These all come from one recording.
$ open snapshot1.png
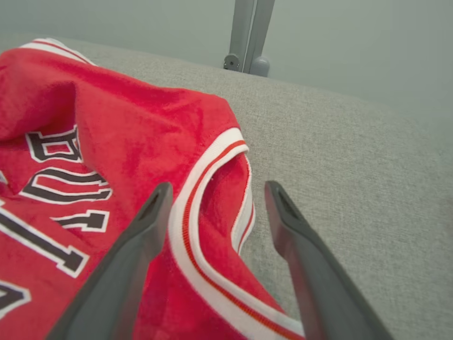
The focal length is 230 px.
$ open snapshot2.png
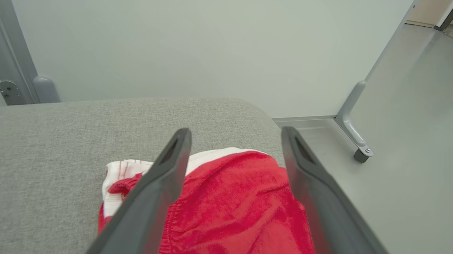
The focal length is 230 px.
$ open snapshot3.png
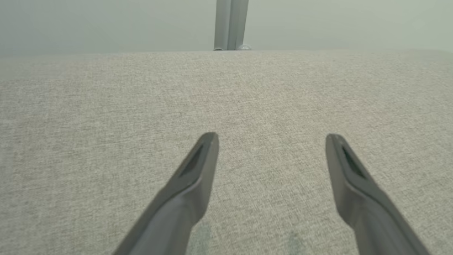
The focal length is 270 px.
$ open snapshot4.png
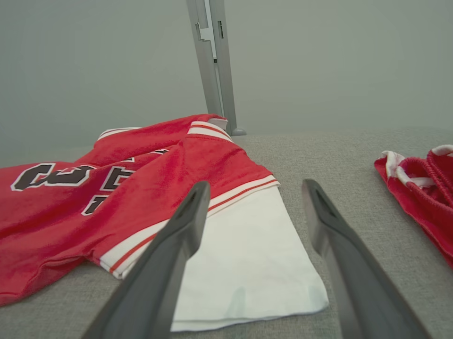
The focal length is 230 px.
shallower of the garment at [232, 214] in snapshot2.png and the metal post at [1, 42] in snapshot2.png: The garment
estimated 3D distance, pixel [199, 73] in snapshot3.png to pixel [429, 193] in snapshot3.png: 8.3 inches
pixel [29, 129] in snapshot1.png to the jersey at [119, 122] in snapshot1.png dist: 2.9 inches
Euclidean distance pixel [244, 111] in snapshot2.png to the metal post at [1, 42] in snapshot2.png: 20.1 inches
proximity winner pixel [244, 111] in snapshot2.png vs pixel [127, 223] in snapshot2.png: Pixel [127, 223] in snapshot2.png
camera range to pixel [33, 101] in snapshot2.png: 21.2 inches
